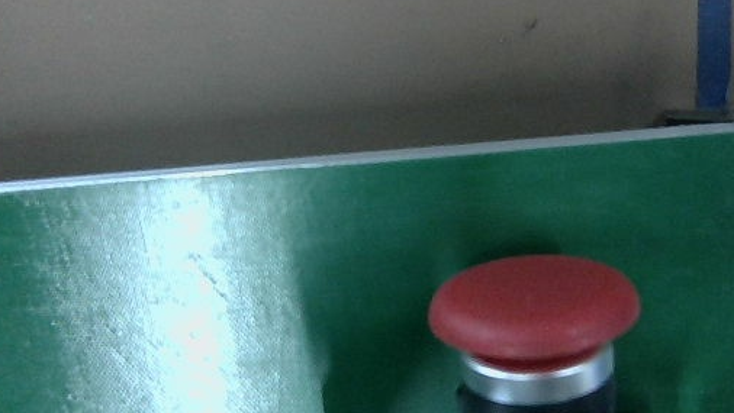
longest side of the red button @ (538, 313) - 1.6 inches
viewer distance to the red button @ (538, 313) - 5.0 inches
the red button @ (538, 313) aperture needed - 0.9 inches
